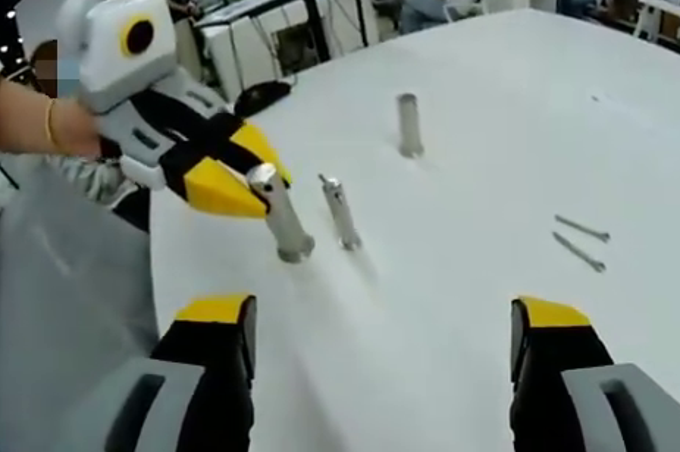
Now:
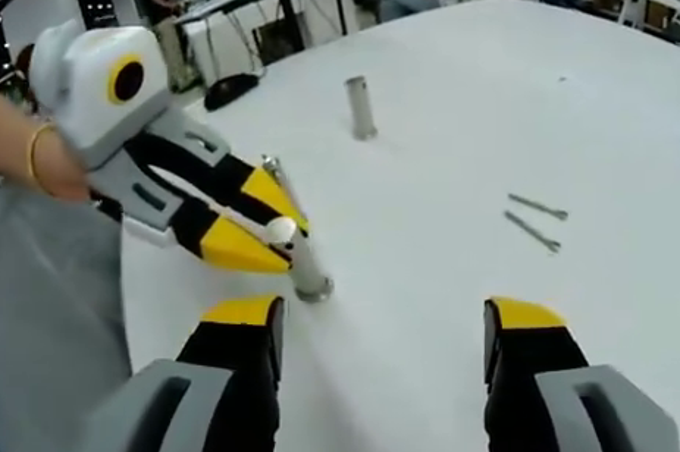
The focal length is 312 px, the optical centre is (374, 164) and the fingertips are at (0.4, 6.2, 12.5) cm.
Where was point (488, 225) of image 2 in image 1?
[535, 246]
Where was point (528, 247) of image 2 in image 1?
[575, 268]
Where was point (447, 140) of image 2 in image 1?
[492, 160]
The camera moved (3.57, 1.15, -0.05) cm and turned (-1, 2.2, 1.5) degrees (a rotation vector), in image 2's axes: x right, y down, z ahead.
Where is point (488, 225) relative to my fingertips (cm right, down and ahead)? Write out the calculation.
Match in image 1: (535, 246)
Lens distortion: too large to triangulate
Depth by eye ≈ 21.7 cm
Right of the camera ≈ 8.4 cm
Down from the camera ≈ 4.5 cm
From the fingertips = (right, down, depth) − fingertips = (8.4, 4.5, 21.7) − (0.4, 6.2, 12.5) = (8.0, -1.7, 9.2) cm
Between the fingers? no
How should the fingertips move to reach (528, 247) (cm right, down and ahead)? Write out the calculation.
Match in image 1: (575, 268)
Lens distortion: too large to triangulate
Depth by eye ≈ 19.5 cm
Right of the camera ≈ 10.8 cm
Down from the camera ≈ 5.9 cm
From the fingertips = (right, down, depth) − fingertips = (10.8, 5.9, 19.5) − (0.4, 6.2, 12.5) = (10.4, -0.3, 7.0) cm
Between the fingers? no
